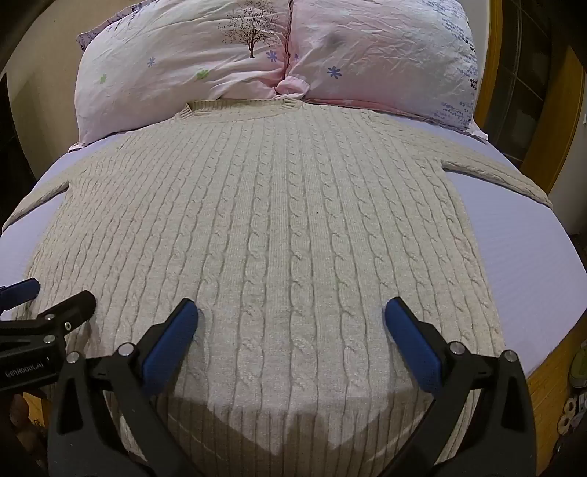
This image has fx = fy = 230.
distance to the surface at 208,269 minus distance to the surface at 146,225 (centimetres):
-2.3
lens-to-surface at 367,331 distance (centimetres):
11.0
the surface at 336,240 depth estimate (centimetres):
15.2
